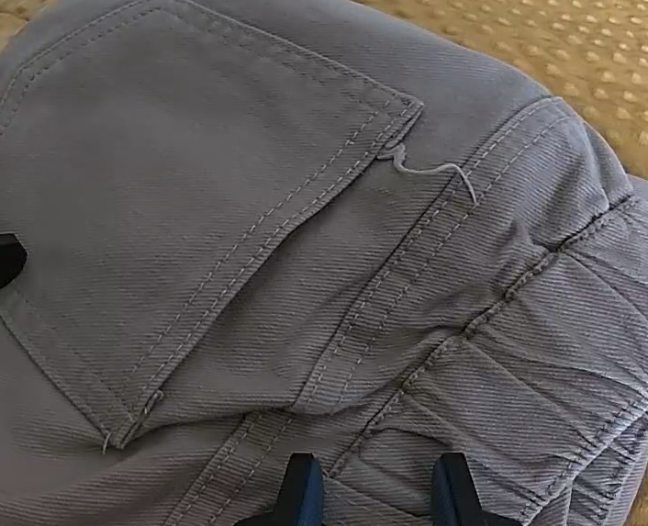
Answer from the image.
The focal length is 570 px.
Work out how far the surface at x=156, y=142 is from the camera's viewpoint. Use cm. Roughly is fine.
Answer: 11 cm
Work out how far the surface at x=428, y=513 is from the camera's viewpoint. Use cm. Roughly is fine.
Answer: 9 cm
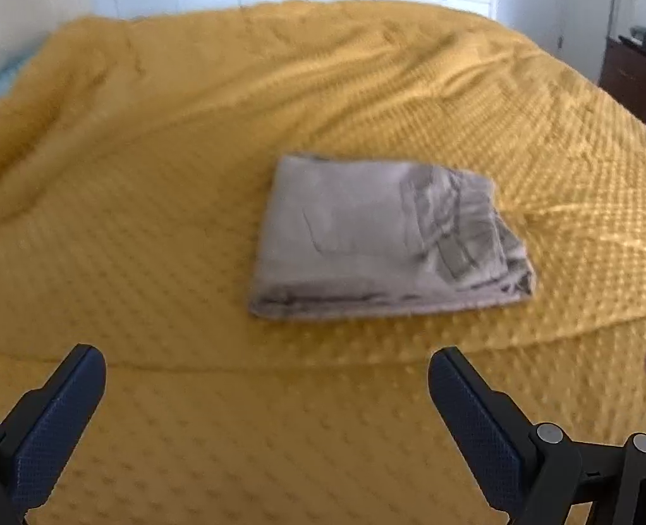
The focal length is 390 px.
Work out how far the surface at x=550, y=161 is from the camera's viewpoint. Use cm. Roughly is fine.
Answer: 55 cm
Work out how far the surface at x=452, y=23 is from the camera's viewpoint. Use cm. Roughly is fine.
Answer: 112 cm
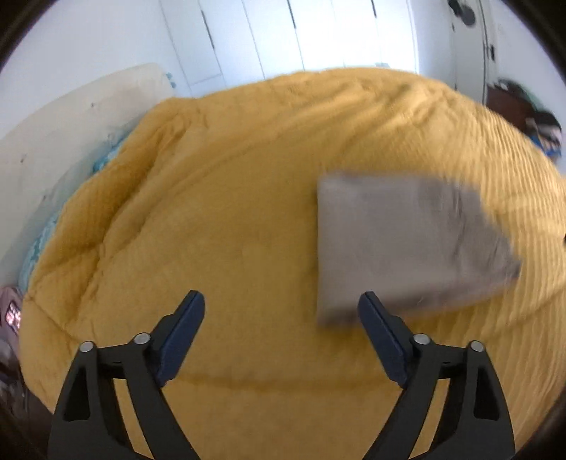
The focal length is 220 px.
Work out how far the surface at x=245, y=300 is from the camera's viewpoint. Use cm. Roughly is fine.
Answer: 25 cm
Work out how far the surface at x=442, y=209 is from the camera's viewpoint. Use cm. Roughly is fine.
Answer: 23 cm
